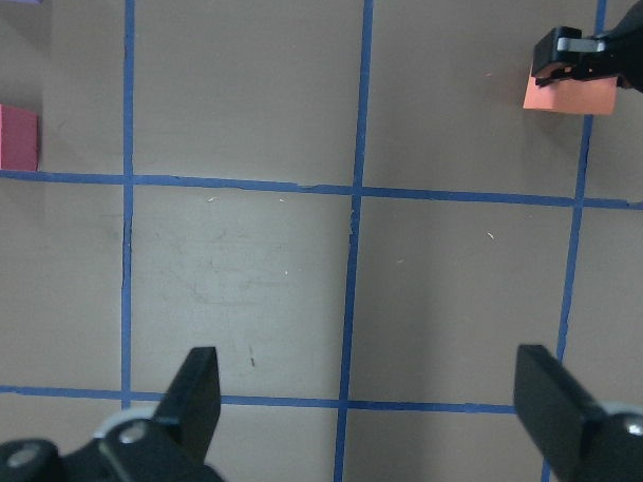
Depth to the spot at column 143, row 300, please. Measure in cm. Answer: 53.6 centimeters
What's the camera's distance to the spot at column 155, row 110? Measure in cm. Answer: 51.1 centimeters
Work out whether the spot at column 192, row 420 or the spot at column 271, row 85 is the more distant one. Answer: the spot at column 271, row 85
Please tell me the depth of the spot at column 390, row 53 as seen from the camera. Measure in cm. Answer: 50.6 centimeters
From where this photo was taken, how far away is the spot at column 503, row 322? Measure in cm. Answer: 54.4 centimeters
